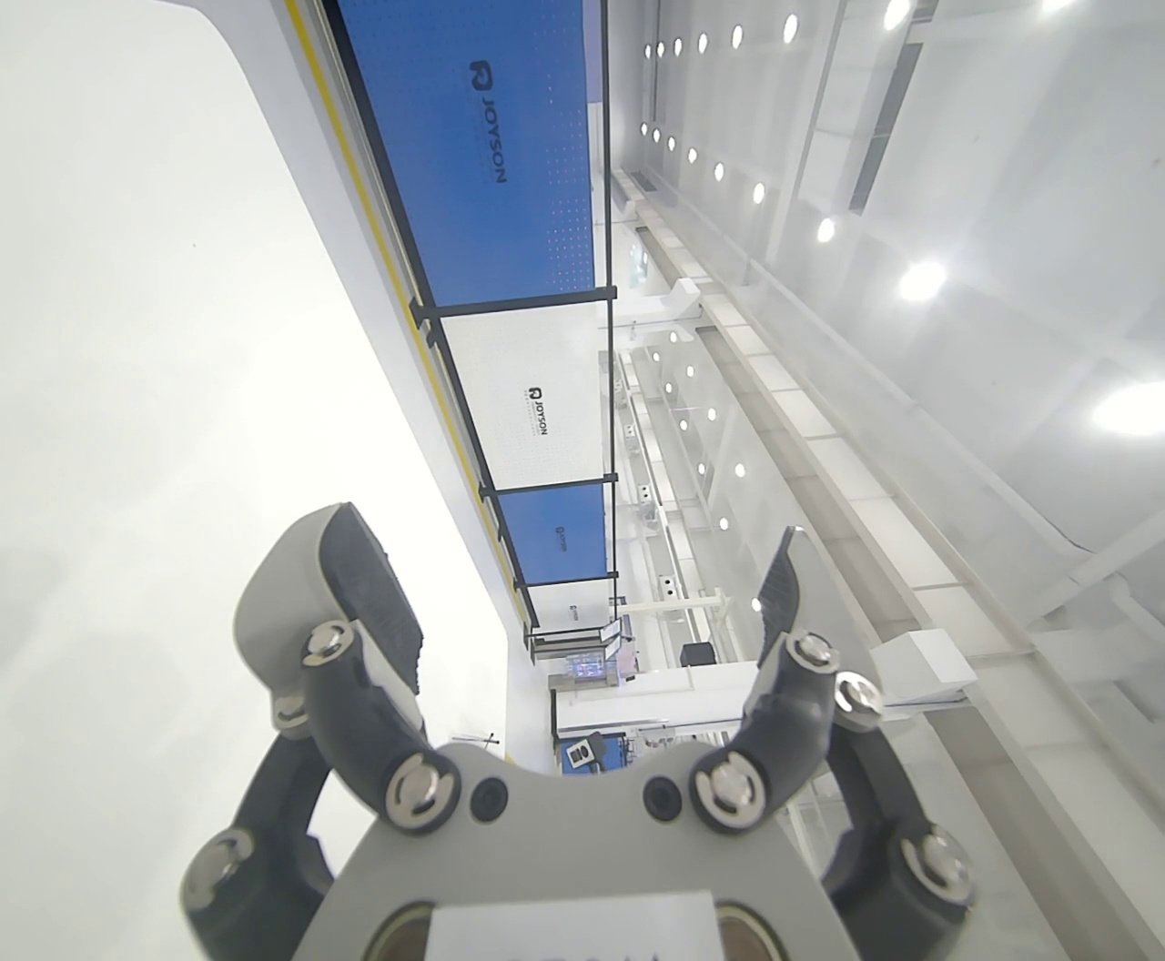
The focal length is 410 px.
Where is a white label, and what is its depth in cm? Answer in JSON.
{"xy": [644, 925], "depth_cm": 4.5}
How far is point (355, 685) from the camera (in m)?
0.073
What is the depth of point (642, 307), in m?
5.221
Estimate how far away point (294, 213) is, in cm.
33.6
